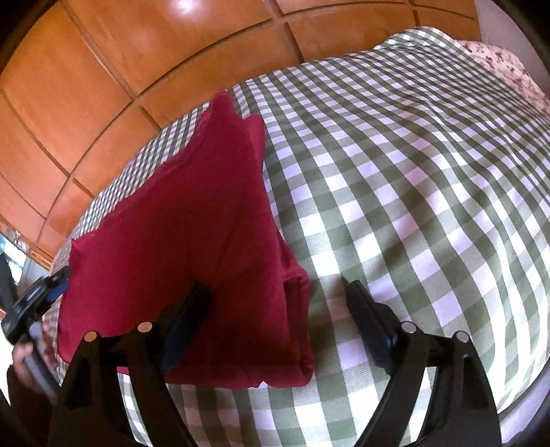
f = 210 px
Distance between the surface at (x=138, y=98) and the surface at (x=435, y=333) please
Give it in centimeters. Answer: Roughly 65.3 centimeters
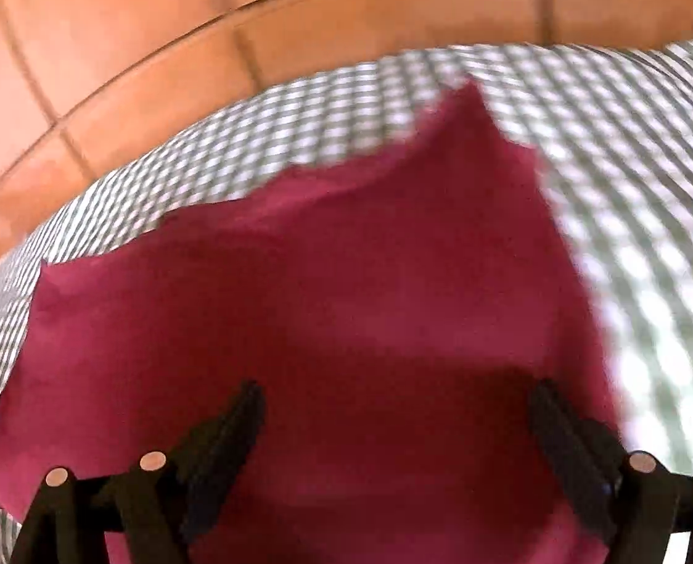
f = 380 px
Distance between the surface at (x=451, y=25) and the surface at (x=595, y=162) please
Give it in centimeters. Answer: Roughly 31.4 centimeters
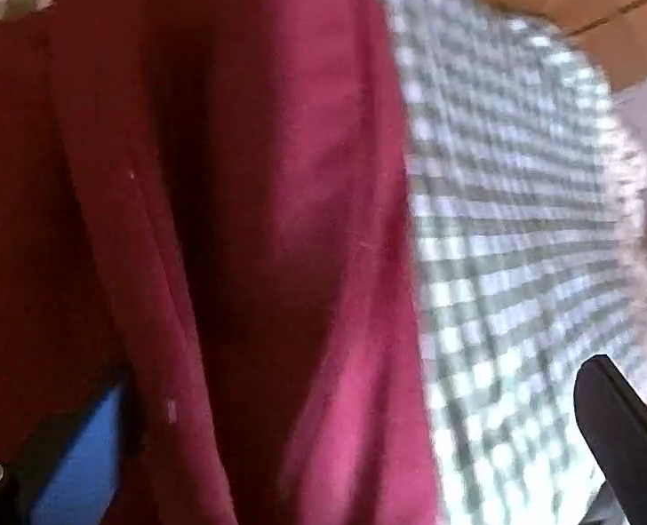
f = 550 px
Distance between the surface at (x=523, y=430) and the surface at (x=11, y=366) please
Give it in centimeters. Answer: Roughly 38.6 centimeters
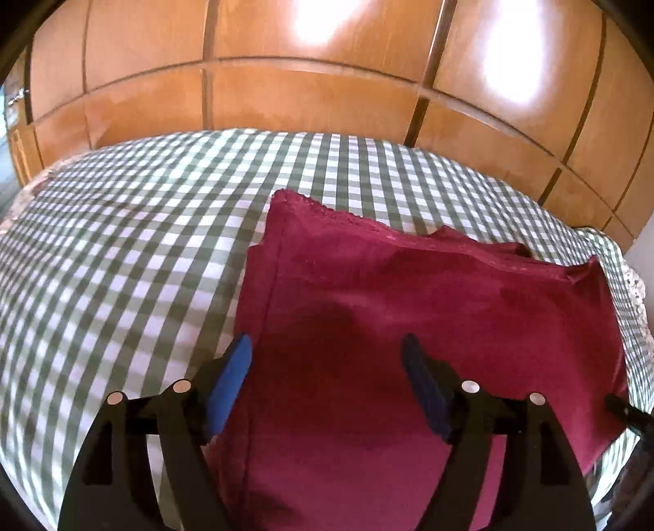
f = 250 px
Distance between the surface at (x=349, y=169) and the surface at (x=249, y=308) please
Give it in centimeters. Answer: Roughly 24.2 centimeters
